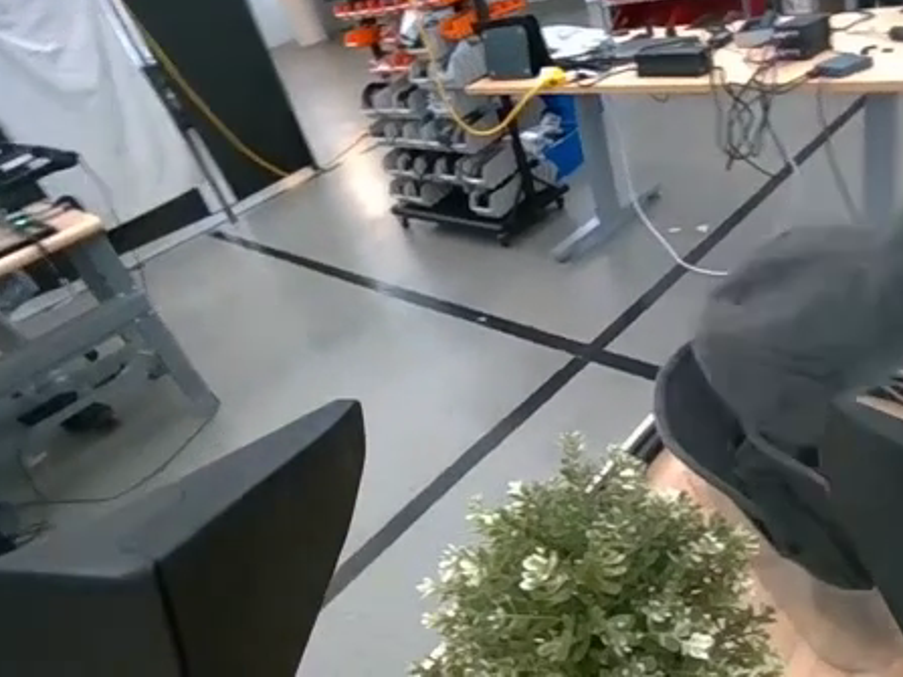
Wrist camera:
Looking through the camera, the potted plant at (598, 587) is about 33 cm away.
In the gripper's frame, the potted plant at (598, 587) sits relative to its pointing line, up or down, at 19 cm down.
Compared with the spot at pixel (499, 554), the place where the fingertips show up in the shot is higher.
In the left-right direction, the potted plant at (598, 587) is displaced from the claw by 2 cm right.
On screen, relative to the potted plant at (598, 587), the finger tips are higher.
